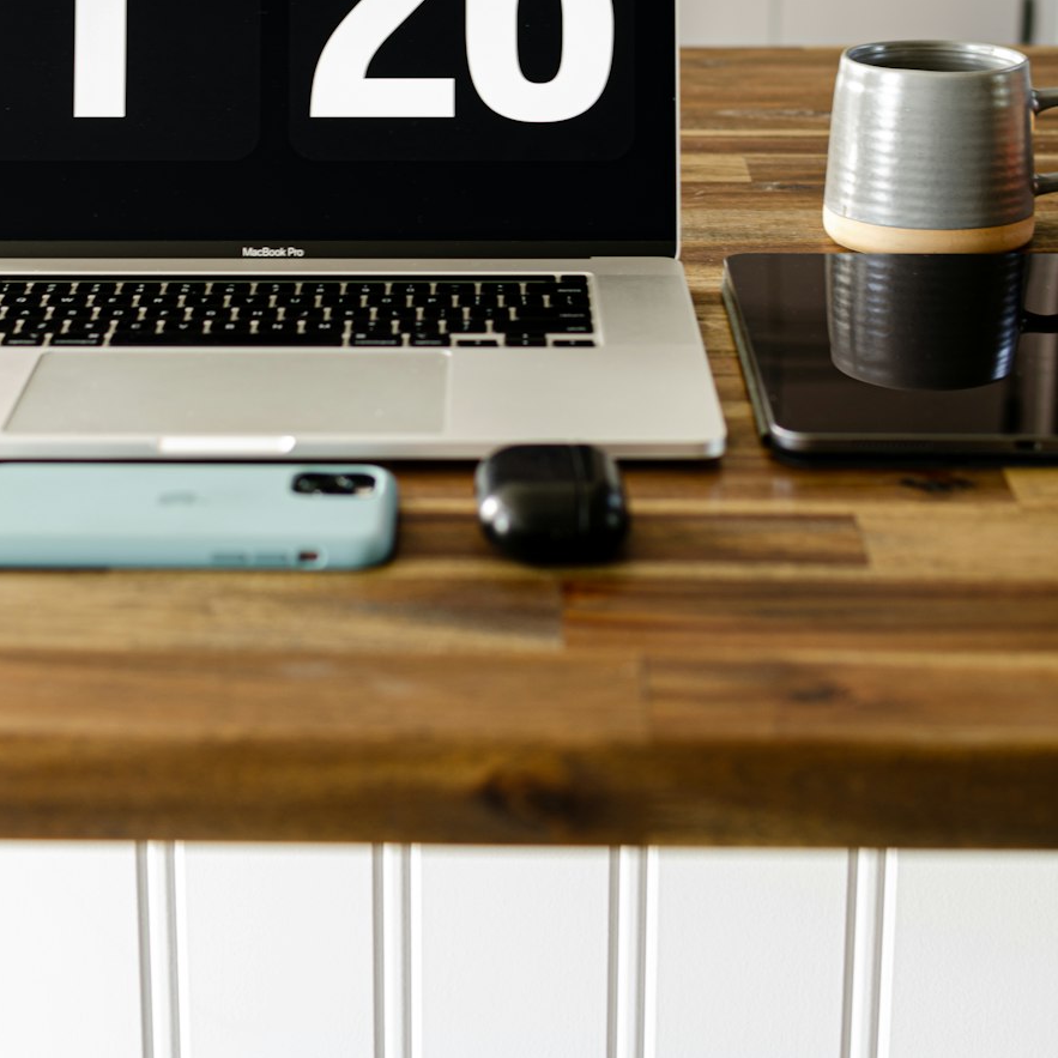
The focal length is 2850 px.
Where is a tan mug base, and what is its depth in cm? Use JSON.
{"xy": [924, 239], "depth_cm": 121.5}
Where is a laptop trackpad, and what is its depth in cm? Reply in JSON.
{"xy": [233, 393], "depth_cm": 106.7}
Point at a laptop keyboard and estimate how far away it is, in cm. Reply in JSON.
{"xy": [259, 313], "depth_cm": 114.8}
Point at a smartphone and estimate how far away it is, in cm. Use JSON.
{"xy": [171, 518], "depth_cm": 96.5}
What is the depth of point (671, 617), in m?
0.933
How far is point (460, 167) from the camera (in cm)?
121.0
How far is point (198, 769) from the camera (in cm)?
87.6
